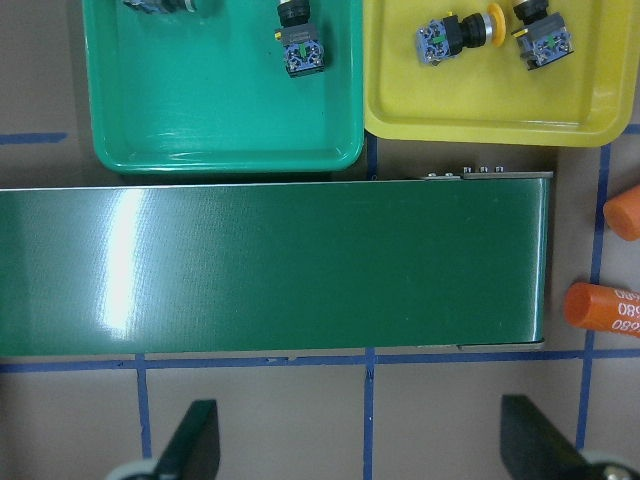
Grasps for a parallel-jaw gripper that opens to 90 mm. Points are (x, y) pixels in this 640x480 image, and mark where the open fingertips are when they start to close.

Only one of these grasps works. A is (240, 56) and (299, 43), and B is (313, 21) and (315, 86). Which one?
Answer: B

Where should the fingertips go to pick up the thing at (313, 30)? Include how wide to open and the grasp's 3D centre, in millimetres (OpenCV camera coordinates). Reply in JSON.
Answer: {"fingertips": [[272, 61], [332, 48]], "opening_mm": 57, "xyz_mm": [-19, -175, 439]}

